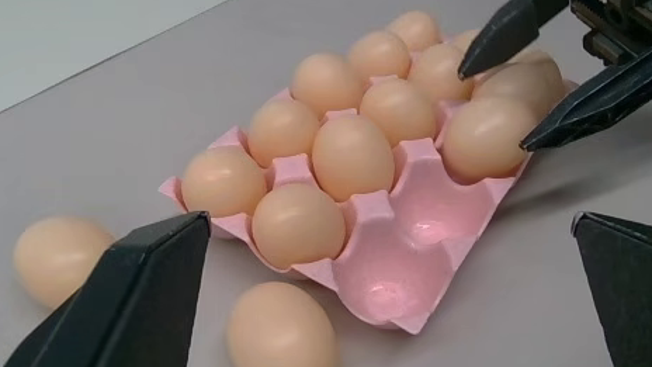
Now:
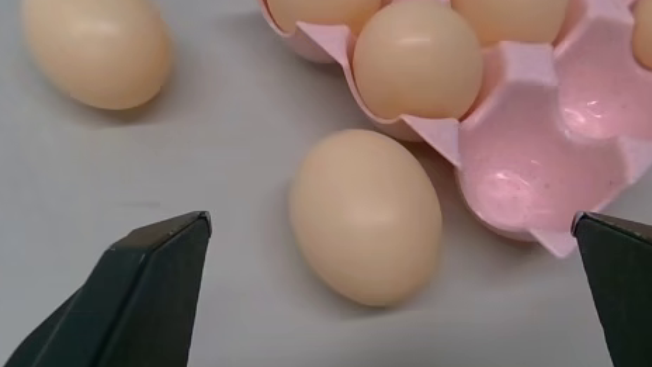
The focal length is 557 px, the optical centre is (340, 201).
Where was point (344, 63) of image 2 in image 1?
[247, 239]
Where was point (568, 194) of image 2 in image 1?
[424, 288]
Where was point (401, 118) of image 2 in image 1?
[292, 267]
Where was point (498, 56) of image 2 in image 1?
[351, 207]
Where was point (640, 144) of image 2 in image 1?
[457, 241]
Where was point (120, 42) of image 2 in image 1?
[88, 263]
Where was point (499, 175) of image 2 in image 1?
[377, 286]
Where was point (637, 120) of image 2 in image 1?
[465, 222]
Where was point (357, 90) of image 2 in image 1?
[260, 254]
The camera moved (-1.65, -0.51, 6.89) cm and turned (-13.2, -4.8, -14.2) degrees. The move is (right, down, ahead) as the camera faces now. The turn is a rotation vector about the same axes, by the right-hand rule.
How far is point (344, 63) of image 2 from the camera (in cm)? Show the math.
Same point in image 1: (247, 239)
Lens distortion: small
Without the rotation = (247, 239) rotated by (13.2, 4.8, 14.2) degrees = (303, 93)
Shift in x = 303 − 344 = -41 px
Pixels from centre = 303 − 340 = -37 px
Depth = (focal length × move right − pixels from centre × move ahead) / shift = (557 × (-1.65) − (-37) × 6.89) / (-41) = (-919.05 − (-254.93)) / (-41) = -664.12 / (-41) = 16.2 cm
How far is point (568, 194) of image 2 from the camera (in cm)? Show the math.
Same point in image 1: (424, 288)
Lens distortion: small
Without the rotation = (424, 288) rotated by (13.2, 4.8, 14.2) degrees = (462, 184)
Shift in x = 462 − 568 = -106 px
Pixels from centre = 462 − 340 = 122 px
Depth = (focal length × move right − pixels from centre × move ahead) / shift = (557 × (-1.65) − 122 × 6.89) / (-106) = (-919.05 − 840.58) / (-106) = -1759.63 / (-106) = 16.6 cm
